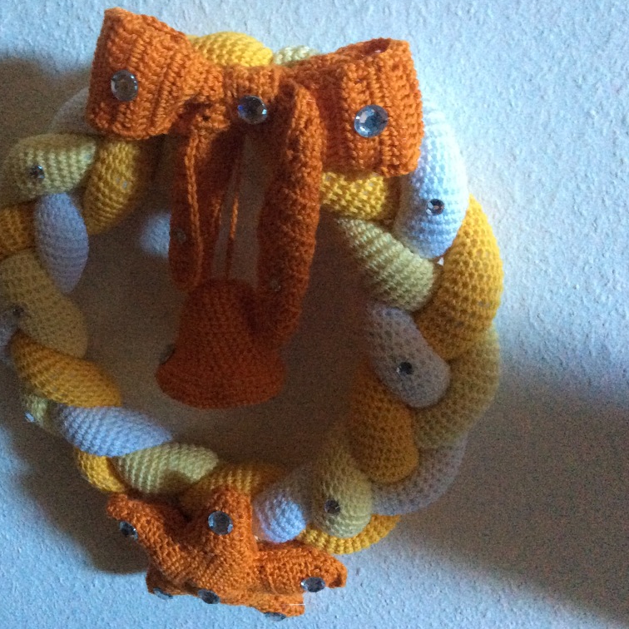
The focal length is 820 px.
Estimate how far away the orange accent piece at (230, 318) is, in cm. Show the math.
Edges: (180, 32), (180, 402)
Actual size ≈ 23.9 cm
Size in pixels = 402 − 32 = 370 px
Distance from the camera = focal length × actual size / size in pixels = 820 × 23.9 / 370 = 53.0 cm
